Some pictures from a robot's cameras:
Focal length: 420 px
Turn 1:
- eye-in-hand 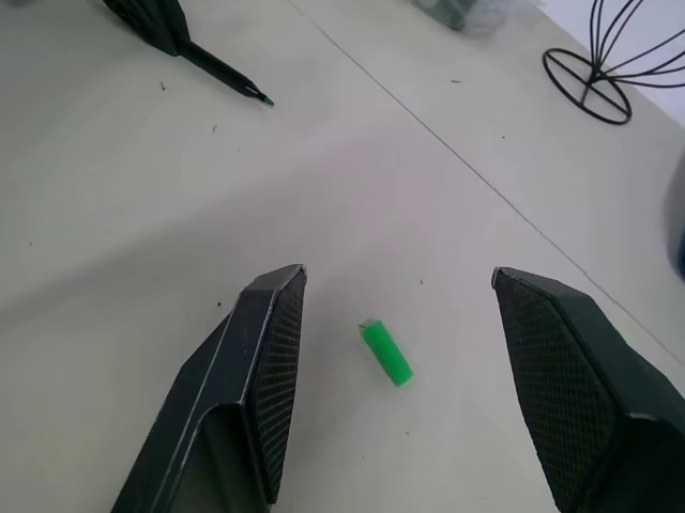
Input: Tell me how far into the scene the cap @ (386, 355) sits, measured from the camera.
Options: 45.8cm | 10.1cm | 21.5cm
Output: 21.5cm
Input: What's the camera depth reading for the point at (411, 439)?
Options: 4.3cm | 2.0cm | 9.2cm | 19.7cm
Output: 19.7cm
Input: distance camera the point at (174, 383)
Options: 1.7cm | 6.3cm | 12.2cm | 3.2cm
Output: 6.3cm
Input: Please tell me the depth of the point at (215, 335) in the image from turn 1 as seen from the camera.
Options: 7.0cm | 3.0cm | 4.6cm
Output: 7.0cm
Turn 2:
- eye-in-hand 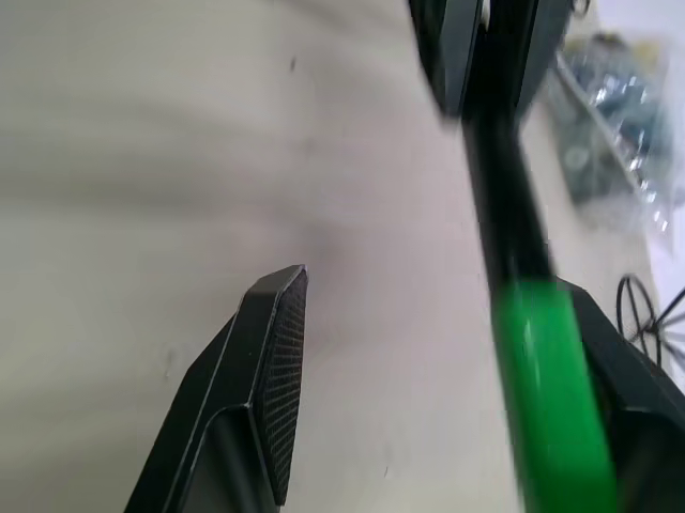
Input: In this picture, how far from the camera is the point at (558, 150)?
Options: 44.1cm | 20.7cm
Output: 44.1cm
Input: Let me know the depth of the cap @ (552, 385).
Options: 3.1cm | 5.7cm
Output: 5.7cm
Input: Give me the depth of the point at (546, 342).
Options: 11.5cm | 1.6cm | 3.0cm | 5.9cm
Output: 5.9cm
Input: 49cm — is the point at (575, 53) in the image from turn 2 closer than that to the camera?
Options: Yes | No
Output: Yes
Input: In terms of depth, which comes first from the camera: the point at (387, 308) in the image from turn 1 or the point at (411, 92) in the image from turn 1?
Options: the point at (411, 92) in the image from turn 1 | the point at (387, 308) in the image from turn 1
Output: the point at (387, 308) in the image from turn 1
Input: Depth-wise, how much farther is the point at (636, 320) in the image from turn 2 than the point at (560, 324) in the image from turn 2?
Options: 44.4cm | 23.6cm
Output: 44.4cm
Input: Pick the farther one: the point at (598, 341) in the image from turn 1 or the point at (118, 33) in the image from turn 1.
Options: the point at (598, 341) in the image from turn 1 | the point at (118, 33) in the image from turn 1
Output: the point at (118, 33) in the image from turn 1
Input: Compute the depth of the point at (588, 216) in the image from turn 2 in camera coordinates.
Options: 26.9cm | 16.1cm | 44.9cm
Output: 44.9cm
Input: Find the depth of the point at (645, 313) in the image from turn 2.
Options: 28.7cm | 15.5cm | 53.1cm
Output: 53.1cm
